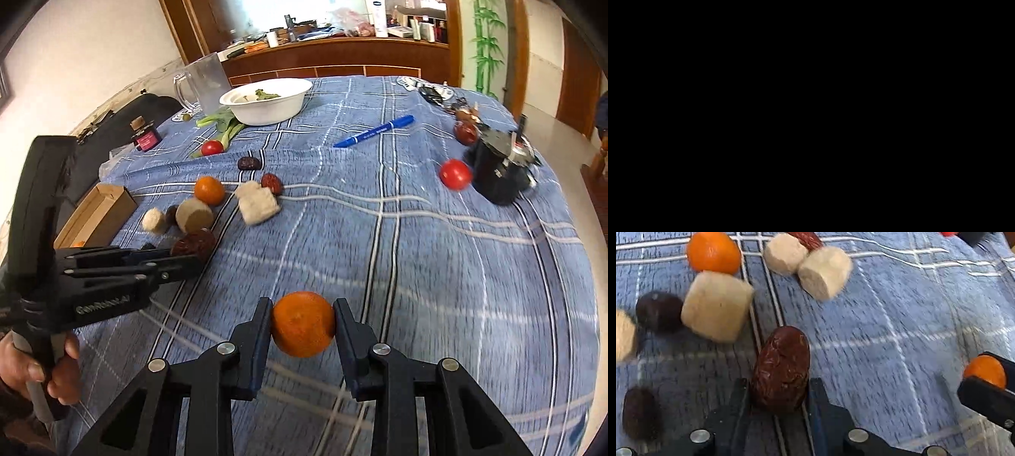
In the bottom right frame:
Width-wise, the large wrinkled red date @ (781,367) comes in at 2.5 centimetres.
The distance from the camera to the large wrinkled red date @ (781,367) is 11.3 centimetres.
The maximum extent of the large wrinkled red date @ (781,367) is roughly 4.2 centimetres.
